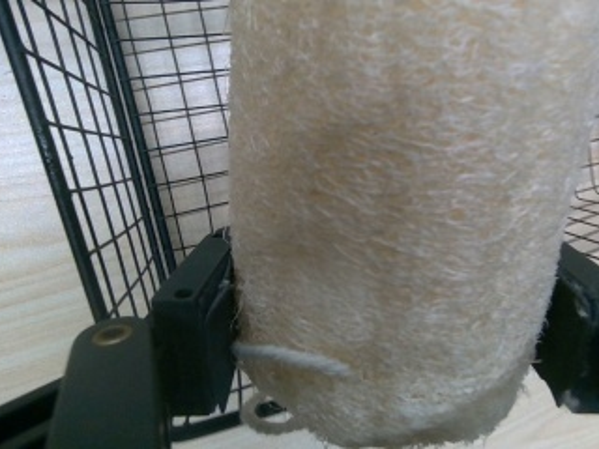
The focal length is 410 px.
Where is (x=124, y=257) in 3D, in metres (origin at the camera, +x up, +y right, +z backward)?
(-0.013, -0.067, -0.163)

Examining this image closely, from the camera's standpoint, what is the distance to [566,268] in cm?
7.2

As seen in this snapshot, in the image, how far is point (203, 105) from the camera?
0.530 feet

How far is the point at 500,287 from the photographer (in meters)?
0.058

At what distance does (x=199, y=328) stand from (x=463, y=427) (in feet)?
0.155

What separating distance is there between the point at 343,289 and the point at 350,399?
0.062 feet

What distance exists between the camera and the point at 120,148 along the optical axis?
157 mm

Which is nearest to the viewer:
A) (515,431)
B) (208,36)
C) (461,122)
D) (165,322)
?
(461,122)

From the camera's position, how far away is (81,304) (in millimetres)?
163

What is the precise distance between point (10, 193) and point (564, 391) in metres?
0.177

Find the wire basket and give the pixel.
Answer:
(128, 141)

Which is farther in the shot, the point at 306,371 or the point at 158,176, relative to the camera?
the point at 158,176

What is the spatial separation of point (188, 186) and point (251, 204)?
10.8 centimetres

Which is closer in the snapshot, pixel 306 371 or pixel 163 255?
pixel 306 371

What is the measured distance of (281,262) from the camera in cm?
6.4

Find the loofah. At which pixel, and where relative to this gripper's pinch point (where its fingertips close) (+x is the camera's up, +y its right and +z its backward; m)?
(409, 216), offset (0.009, -0.006, 0.059)

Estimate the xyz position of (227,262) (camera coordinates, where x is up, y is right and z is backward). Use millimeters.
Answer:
(-8, -14, -84)

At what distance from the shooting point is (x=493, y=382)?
64 mm

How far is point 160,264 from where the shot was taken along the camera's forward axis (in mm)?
166
